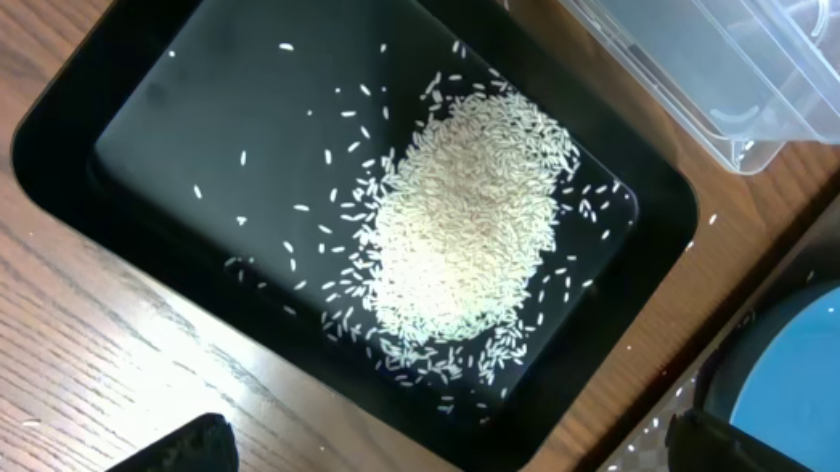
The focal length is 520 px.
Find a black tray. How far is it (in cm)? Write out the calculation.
Location: (182, 90)
Endpoints: (114, 5), (628, 325)
Apparent size = √((628 − 114)² + (325 − 5)²) = 605 px
Actual size ≈ 27.7 cm
Distance from the camera = focal length × actual size ÷ apparent size = 520 × 27.7 ÷ 605 = 23.8 cm
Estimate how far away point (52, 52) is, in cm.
23.2
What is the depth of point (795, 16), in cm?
30.5
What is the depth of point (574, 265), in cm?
29.9
